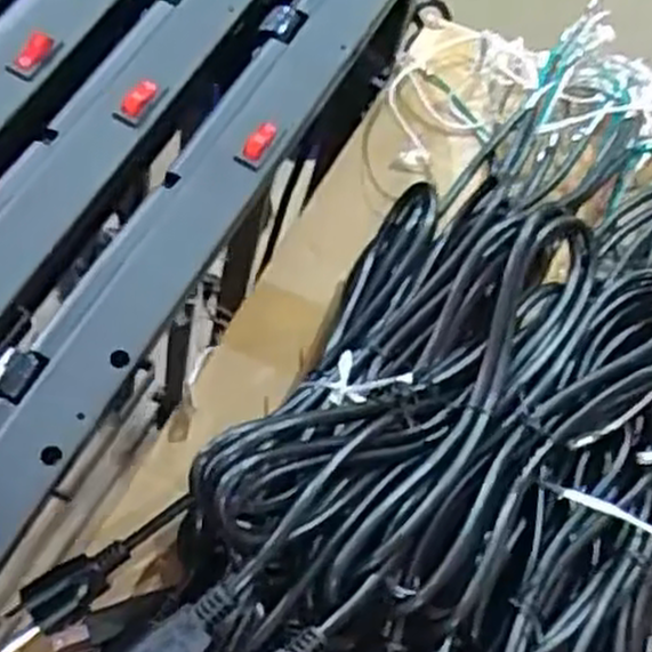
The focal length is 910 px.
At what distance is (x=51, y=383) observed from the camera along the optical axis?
0.395m

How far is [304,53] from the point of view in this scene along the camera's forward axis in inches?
19.37

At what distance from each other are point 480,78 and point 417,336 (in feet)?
0.757

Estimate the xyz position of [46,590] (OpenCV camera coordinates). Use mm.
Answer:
(-131, 125, 432)

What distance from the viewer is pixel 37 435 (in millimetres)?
384

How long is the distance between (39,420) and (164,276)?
0.288 feet

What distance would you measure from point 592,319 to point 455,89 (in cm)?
22.2

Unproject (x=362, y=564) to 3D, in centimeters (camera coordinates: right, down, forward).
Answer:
(1.6, 10.3, 38.5)

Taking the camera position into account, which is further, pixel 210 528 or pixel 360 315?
pixel 360 315

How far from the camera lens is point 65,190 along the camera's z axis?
0.460 meters

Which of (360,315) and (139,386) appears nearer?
(139,386)

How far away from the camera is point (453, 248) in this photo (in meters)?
0.488

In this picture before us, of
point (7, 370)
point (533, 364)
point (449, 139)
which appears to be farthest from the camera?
point (449, 139)

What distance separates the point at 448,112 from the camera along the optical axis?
615 millimetres

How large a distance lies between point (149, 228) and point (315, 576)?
180 millimetres

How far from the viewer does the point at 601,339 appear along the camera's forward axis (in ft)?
1.547

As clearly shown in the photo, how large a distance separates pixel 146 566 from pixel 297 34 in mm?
289

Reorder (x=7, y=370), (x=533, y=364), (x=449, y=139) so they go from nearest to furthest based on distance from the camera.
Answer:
1. (x=7, y=370)
2. (x=533, y=364)
3. (x=449, y=139)

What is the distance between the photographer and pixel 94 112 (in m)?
0.475

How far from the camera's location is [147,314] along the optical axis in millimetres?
420

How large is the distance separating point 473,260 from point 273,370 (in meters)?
0.130

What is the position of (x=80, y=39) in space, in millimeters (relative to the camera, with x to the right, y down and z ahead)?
(-129, -150, 511)
